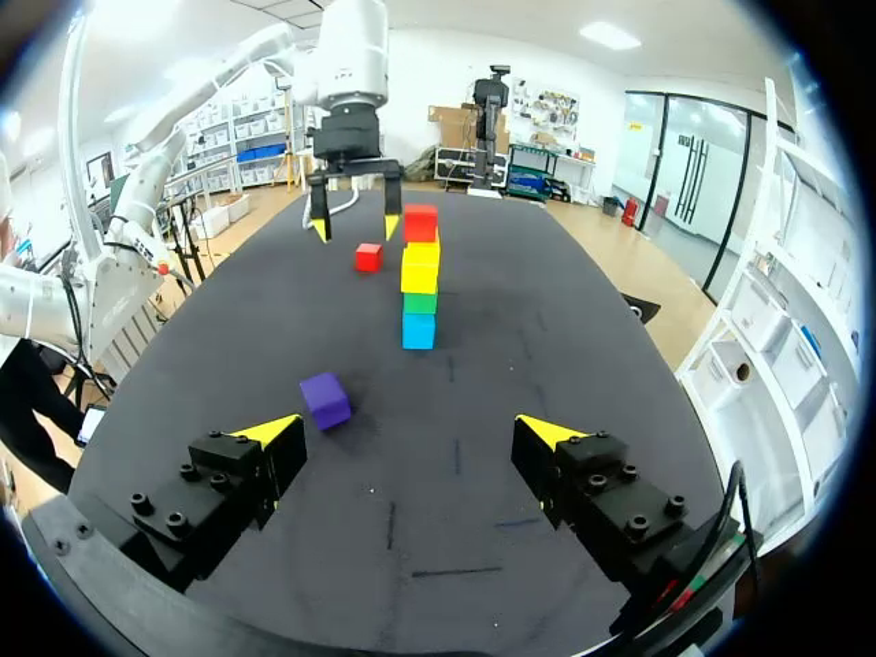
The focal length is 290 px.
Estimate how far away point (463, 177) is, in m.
3.207
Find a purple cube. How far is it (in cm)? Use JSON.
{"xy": [326, 400], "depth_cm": 19.5}
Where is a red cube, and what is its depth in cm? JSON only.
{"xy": [420, 218], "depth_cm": 25.7}
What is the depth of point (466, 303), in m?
0.344
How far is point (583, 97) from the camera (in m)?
2.811
